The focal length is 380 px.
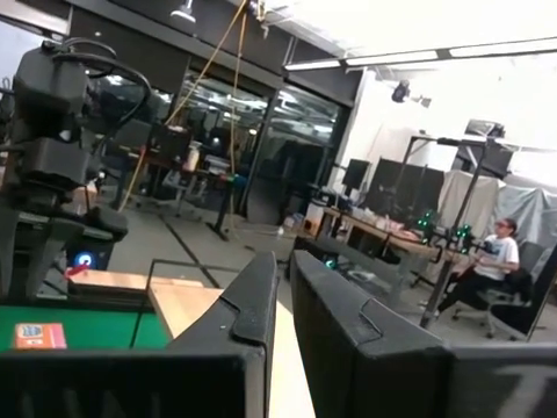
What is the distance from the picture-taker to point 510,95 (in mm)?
4439

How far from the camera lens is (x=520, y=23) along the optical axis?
12.152 feet

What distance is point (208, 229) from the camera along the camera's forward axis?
503.3 centimetres

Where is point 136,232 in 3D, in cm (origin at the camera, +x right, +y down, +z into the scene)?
(-152.2, 25.4, 396.8)

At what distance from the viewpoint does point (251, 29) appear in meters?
4.799

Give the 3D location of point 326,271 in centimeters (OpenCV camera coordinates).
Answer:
(1.2, 1.5, 9.3)

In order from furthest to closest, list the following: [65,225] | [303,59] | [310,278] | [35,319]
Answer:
[303,59] > [35,319] > [65,225] > [310,278]

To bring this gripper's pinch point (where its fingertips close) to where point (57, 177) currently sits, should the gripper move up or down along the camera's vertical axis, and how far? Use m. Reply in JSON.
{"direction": "up", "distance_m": 0.048}

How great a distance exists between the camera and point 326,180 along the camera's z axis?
553.5 centimetres

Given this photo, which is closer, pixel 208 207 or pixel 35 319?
pixel 35 319

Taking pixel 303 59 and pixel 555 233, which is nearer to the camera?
pixel 555 233

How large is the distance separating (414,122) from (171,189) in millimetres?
3346

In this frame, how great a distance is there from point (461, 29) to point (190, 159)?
3.274 metres

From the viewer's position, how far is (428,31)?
4.178 metres

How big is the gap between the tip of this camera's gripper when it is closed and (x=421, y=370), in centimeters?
6.7

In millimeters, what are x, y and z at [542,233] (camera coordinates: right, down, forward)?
(2688, 255, 3995)

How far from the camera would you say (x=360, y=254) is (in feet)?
12.027

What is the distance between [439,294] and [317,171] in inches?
99.35

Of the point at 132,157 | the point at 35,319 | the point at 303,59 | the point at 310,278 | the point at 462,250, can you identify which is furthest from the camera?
the point at 303,59

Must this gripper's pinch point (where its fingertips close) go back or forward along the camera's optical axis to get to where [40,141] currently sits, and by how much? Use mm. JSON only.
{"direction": "forward", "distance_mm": 219}

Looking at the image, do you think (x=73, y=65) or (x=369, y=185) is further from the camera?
(x=369, y=185)

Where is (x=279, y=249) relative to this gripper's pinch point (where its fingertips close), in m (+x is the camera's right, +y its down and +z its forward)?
(-0.004, 0.488, 4.718)

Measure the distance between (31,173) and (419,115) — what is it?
5.293 metres

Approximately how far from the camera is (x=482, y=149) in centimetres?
407.1

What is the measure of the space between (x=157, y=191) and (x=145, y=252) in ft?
5.535

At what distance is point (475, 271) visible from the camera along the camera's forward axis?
400.2cm

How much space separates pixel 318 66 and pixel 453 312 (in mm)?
3471
